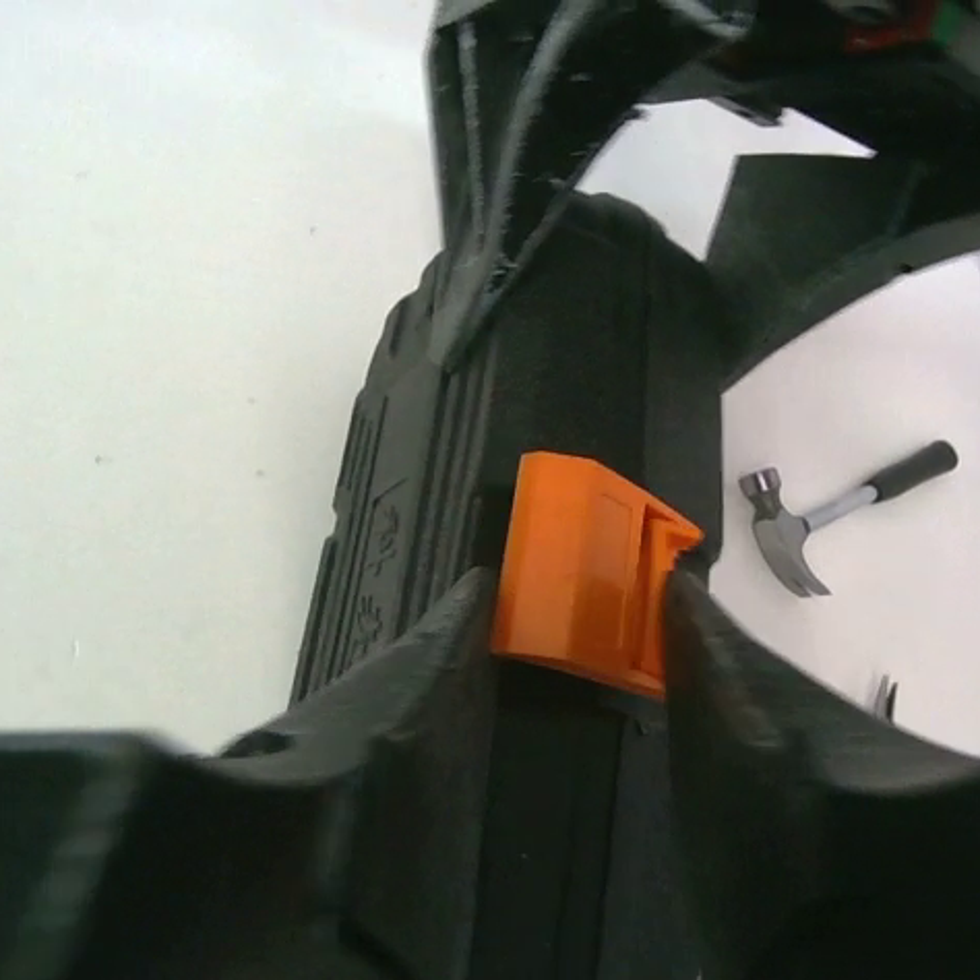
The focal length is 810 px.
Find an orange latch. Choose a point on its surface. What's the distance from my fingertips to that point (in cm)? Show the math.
Where the fingertips would meet: at (579, 587), depth ≈ 14.9 cm
Orange latch: at (573, 542), depth ≈ 14.0 cm
Forward = object depth - fingertip depth = 14.0 - 14.9 = -0.9 cm
Right of the fingertips ≈ -0.1 cm
Down from the fingertips ≈ -0.9 cm
Total distance = sqrt(forward^2 + right^2 + down^2) = sqrt((-0.9)^2 + (-0.1)^2 + (-0.9)^2) = 1.3 cm
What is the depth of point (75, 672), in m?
0.23
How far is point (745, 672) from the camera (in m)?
0.10
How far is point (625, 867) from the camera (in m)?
0.15
